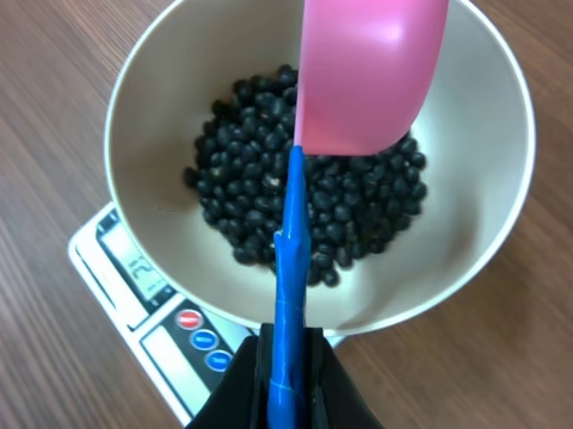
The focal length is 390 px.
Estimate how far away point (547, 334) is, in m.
0.218
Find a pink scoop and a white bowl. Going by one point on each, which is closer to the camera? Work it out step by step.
Pink scoop: pixel (370, 43), depth ~ 10.3 cm
White bowl: pixel (214, 42), depth ~ 19.3 cm
Depths: 10.3 < 19.3
Answer: pink scoop
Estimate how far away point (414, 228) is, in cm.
19.5
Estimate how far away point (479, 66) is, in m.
0.164
